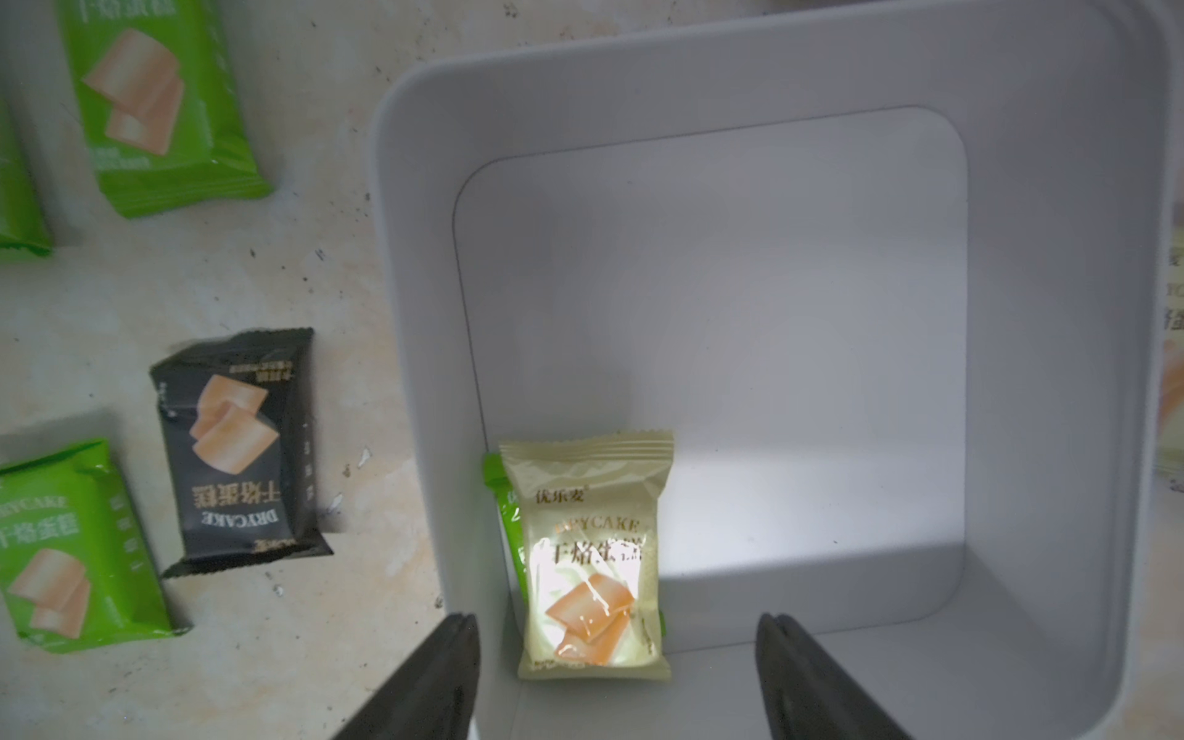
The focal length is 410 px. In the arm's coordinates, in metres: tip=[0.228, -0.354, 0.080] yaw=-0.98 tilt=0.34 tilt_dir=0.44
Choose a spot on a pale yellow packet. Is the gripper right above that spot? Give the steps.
Pale yellow packet: at (589, 486)
Spot straight below the gripper: (593, 546)
Offset right in the picture ≈ -0.001 m
Offset up in the picture ≈ 0.018 m
Picture right, in the arm's axes = (cos(yaw), sin(yaw)) = (cos(-0.98), sin(-0.98)) = (0.557, -0.830)
Picture up, in the arm's axes = (-sin(yaw), cos(yaw)) = (0.830, 0.557)
Move = offset right · picture right + offset up · picture up = -0.001 · (0.557, -0.830) + 0.018 · (0.830, 0.557) = (0.014, 0.011) m
Goal = tip + move = (0.228, -0.354) + (0.014, 0.011) = (0.242, -0.343) m
Length of the move = √(0.014² + 0.011²) = 0.018 m
Lined up (within 0.02 m)? 0.018 < 0.02, so yes
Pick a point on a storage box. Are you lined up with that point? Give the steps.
Storage box: at (803, 237)
Spot straight below the gripper: (593, 546)
Offset right in the picture ≈ 0.075 m
Offset up in the picture ≈ 0.090 m
Picture right, in the arm's axes = (cos(yaw), sin(yaw)) = (cos(-0.98), sin(-0.98)) = (0.557, -0.830)
Picture up, in the arm's axes = (-sin(yaw), cos(yaw)) = (0.830, 0.557)
Move = offset right · picture right + offset up · picture up = 0.075 · (0.557, -0.830) + 0.090 · (0.830, 0.557) = (0.116, -0.012) m
Goal = tip + move = (0.228, -0.354) + (0.116, -0.012) = (0.344, -0.366) m
Length of the move = √(0.116² + (-0.012)²) = 0.117 m
Lined up (within 0.02 m)? 0.117 ≥ 0.02, so no
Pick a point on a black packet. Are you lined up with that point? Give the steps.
Black packet: at (232, 386)
Spot straight below the gripper: (593, 546)
Offset right in the picture ≈ -0.122 m
Offset up in the picture ≈ 0.042 m
Picture right, in the arm's axes = (cos(yaw), sin(yaw)) = (cos(-0.98), sin(-0.98)) = (0.557, -0.830)
Picture up, in the arm's axes = (-sin(yaw), cos(yaw)) = (0.830, 0.557)
Move = offset right · picture right + offset up · picture up = -0.122 · (0.557, -0.830) + 0.042 · (0.830, 0.557) = (-0.033, 0.125) m
Goal = tip + move = (0.228, -0.354) + (-0.033, 0.125) = (0.195, -0.229) m
Length of the move = √((-0.033)² + 0.125²) = 0.129 m
Lined up (within 0.02 m)? 0.129 ≥ 0.02, so no
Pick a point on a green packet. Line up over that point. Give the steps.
Green packet: at (145, 50)
Spot straight below the gripper: (593, 546)
Offset right in the picture ≈ -0.136 m
Offset up in the picture ≈ 0.140 m
Picture right, in the arm's axes = (cos(yaw), sin(yaw)) = (cos(-0.98), sin(-0.98)) = (0.557, -0.830)
Picture up, in the arm's axes = (-sin(yaw), cos(yaw)) = (0.830, 0.557)
Move = offset right · picture right + offset up · picture up = -0.136 · (0.557, -0.830) + 0.140 · (0.830, 0.557) = (0.040, 0.191) m
Goal = tip + move = (0.228, -0.354) + (0.040, 0.191) = (0.268, -0.163) m
Length of the move = √(0.040² + 0.191²) = 0.195 m
Already lined up (within 0.02 m)? 0.195 ≥ 0.02, so no
